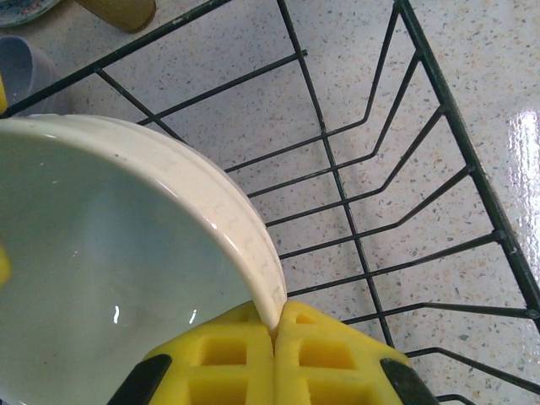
(1) Depth-wise, the spot at pixel (421, 212) or the spot at pixel (139, 318): which comes first?
Solution: the spot at pixel (139, 318)
(2) Determine whether the spot at pixel (435, 47) or the spot at pixel (267, 340) is closer to the camera.
Solution: the spot at pixel (267, 340)
(3) How far away does the spot at pixel (445, 29) sit from the point where this was shot?
Solution: 249 mm
